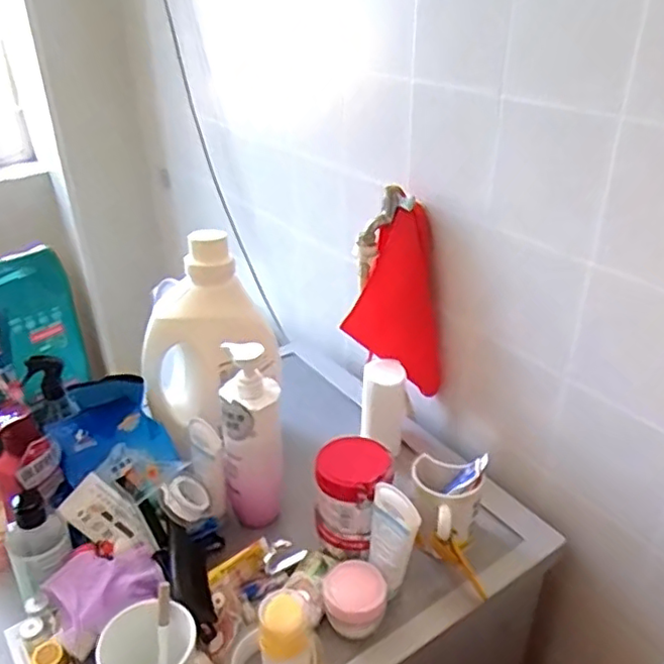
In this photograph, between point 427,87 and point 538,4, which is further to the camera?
point 427,87

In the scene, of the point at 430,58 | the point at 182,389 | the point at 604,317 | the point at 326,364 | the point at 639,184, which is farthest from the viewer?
the point at 326,364

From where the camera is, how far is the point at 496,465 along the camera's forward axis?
859 mm

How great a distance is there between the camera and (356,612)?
24.96 inches

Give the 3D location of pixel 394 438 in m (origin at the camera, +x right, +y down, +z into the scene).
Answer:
(0.087, 0.149, 0.876)

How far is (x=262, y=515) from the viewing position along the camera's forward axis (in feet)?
2.519

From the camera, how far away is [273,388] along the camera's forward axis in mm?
709

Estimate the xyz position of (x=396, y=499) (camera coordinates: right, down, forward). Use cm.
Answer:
(6.4, 16.7, 62.5)

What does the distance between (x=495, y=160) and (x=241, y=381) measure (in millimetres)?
392

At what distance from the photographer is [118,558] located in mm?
635

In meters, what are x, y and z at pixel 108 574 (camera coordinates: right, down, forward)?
(-0.220, 0.239, 0.617)

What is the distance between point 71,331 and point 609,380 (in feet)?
2.196

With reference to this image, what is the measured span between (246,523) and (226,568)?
10.4 cm

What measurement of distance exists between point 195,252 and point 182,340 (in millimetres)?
121

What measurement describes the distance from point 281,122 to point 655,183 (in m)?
0.845

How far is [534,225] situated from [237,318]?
38.1cm

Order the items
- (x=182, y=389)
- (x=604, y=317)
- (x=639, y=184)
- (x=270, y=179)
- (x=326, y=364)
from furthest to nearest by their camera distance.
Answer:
(x=270, y=179) > (x=326, y=364) > (x=182, y=389) > (x=604, y=317) > (x=639, y=184)

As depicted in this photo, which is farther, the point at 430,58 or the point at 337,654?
the point at 430,58

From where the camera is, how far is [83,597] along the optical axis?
60.2 cm

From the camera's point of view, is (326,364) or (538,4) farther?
(326,364)

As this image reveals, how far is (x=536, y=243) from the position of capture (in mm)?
730

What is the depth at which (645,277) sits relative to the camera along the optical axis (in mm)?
630

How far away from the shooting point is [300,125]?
122.8 cm
